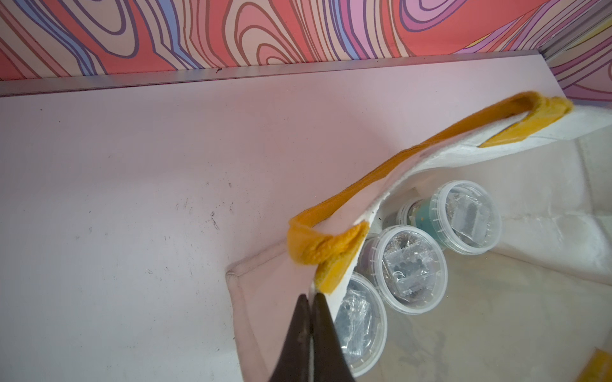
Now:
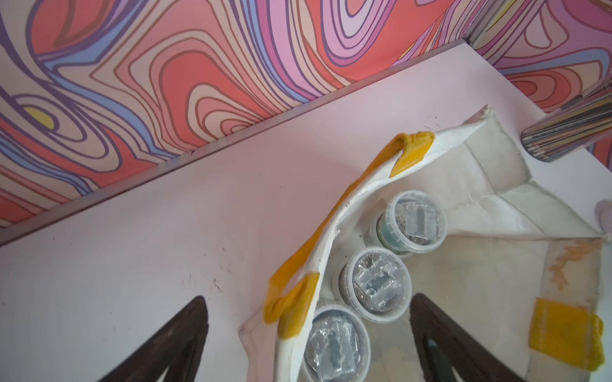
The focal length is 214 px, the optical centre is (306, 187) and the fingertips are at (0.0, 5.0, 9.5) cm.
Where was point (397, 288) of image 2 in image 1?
[427, 282]
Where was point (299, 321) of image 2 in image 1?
[337, 276]
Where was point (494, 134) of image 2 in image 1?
out of view
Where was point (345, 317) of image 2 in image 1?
[364, 294]
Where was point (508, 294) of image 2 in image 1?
[554, 332]
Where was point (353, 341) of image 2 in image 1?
[367, 323]
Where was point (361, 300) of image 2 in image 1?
[386, 280]
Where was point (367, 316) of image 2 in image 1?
[388, 300]
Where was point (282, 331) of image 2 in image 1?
[319, 281]
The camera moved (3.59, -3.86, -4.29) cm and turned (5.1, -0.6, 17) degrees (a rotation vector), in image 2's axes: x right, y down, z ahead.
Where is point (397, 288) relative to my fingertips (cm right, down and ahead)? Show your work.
Match in image 1: (427, 282)
Lens distortion: small
With the camera's turn undone = (427, 282) rotated by (-5.1, 0.6, -17) degrees = (461, 264)
Parallax in x = 461 − 397 = 64 px
Pixels from centre = 461 − 306 = 155 px
Depth = (focal length × move right − pixels from centre × move ahead) / parallax = (214 × 3.59 − 155 × (-4.29)) / 64 = (768.26 − (-664.95)) / 64 = 1433.21 / 64 = 22.4 cm
Right of the camera ≈ 9.4 cm
Down from the camera ≈ 9.9 cm
From the fingertips = (right, down, depth) − fingertips = (9.4, 9.9, 22.4) − (0.0, 5.0, 9.5) = (9.4, 4.9, 12.9) cm
Is that point where the fingertips would close? no
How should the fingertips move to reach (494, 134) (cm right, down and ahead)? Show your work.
Match in image 1: out of view, so can't triangulate
Estimated depth ≈ 19.1 cm
Right of the camera ≈ 16.8 cm
Down from the camera ≈ -4.4 cm
From the fingertips = (right, down, depth) − fingertips = (16.8, -4.4, 19.1) − (0.0, 5.0, 9.5) = (16.8, -9.4, 9.6) cm
Is that point where the fingertips would close? no
